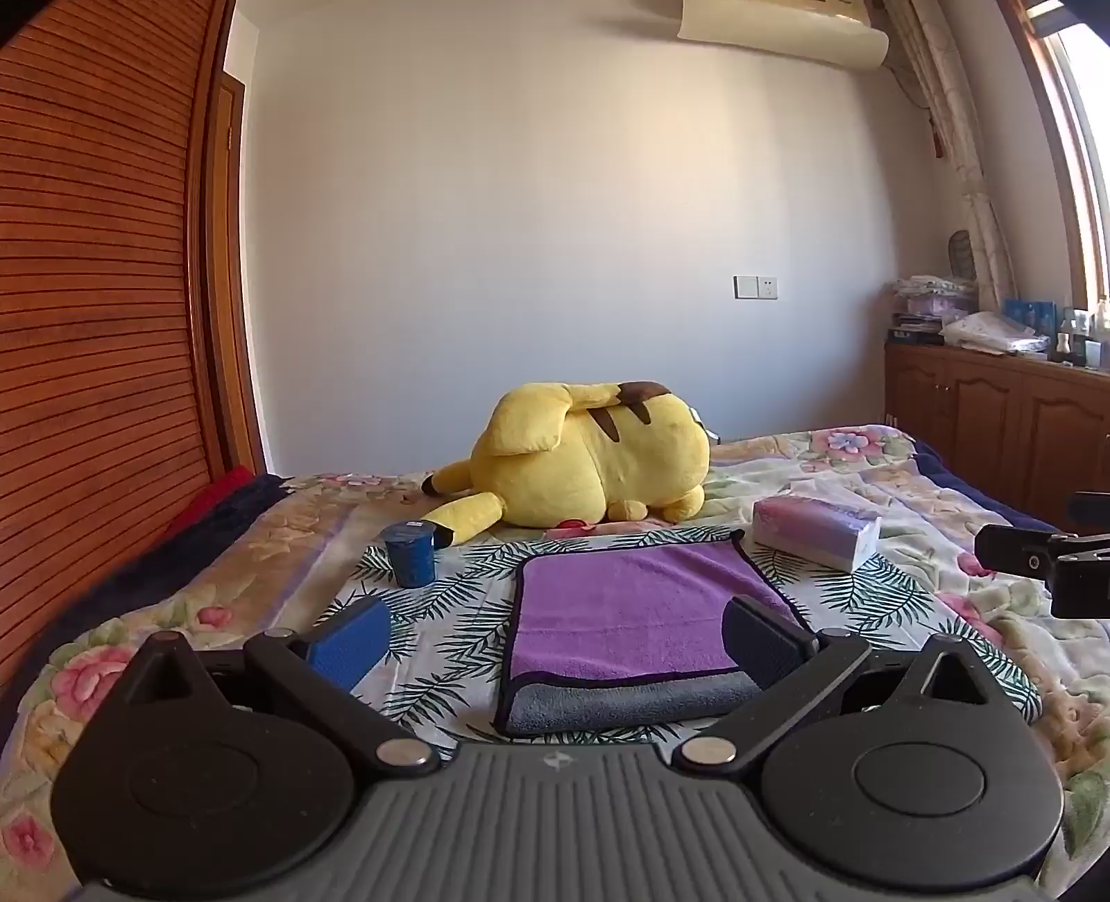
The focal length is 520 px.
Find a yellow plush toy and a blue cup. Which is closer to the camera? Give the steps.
Yellow plush toy: pixel (590, 458), depth ≈ 78.0 cm
Blue cup: pixel (411, 556), depth ≈ 56.9 cm
Depths: 56.9 < 78.0
Closer to the camera: blue cup
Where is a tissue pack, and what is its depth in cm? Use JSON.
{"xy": [816, 531], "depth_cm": 55.6}
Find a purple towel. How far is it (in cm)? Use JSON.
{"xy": [625, 611], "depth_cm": 50.1}
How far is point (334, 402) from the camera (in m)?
1.759
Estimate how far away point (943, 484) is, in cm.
82.0
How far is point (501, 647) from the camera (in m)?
0.456
